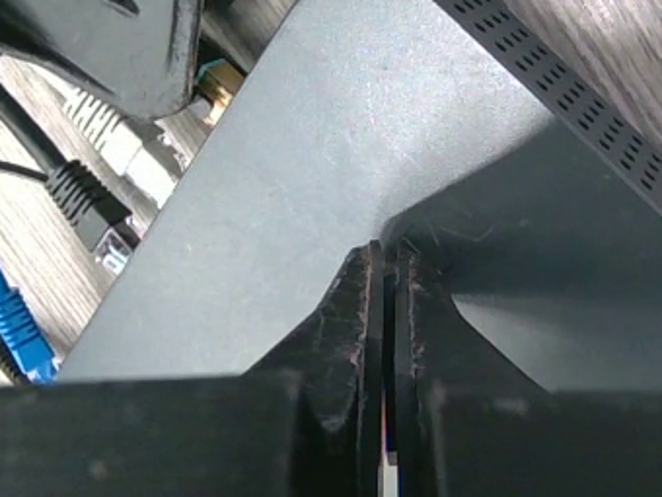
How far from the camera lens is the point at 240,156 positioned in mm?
157

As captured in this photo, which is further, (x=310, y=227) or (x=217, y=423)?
(x=310, y=227)

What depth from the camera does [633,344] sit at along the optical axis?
13.6cm

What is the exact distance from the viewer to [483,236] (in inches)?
5.59

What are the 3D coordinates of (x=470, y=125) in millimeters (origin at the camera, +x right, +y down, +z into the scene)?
(25, -22, 134)

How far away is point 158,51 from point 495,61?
0.063 meters

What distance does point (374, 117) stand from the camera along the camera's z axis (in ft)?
0.462

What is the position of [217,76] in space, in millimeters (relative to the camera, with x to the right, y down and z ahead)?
(-25, -38, 170)

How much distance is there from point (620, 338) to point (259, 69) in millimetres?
84

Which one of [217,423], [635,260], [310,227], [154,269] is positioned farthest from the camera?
[154,269]

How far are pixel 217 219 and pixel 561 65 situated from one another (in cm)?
7.8

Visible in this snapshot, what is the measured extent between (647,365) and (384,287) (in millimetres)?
54

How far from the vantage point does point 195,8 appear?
0.439 feet

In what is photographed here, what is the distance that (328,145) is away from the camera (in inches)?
5.80

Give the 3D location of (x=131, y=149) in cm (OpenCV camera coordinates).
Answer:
(-5.0, -2.5, 19.6)

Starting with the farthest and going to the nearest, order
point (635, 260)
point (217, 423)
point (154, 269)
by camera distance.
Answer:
point (154, 269), point (635, 260), point (217, 423)

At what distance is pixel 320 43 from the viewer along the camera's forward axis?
0.456 feet

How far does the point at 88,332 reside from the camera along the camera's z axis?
0.200 m

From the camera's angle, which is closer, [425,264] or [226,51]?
[425,264]

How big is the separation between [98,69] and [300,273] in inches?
2.25

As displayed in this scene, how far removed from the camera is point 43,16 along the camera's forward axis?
0.137m

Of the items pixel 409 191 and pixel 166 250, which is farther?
pixel 166 250

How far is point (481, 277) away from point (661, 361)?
0.118ft
